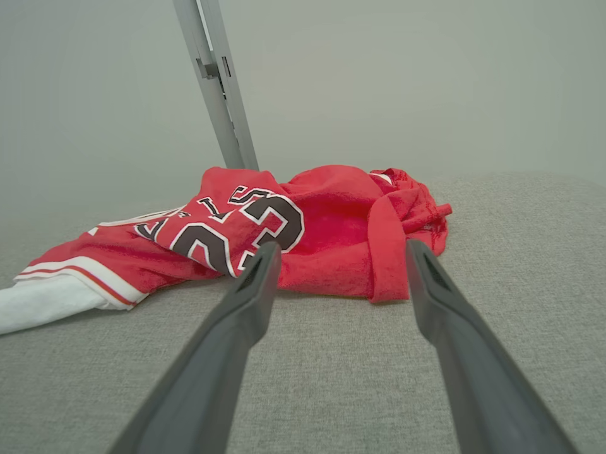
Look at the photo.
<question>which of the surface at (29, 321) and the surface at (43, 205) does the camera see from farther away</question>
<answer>the surface at (43, 205)</answer>
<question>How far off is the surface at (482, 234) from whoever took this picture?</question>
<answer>approximately 10.6 inches</answer>
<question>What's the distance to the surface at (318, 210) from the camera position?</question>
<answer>approximately 10.3 inches</answer>
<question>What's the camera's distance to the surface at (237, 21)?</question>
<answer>approximately 21.8 inches</answer>
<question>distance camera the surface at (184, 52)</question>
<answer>approximately 23.7 inches</answer>
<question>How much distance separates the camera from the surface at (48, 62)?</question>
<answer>approximately 25.0 inches</answer>
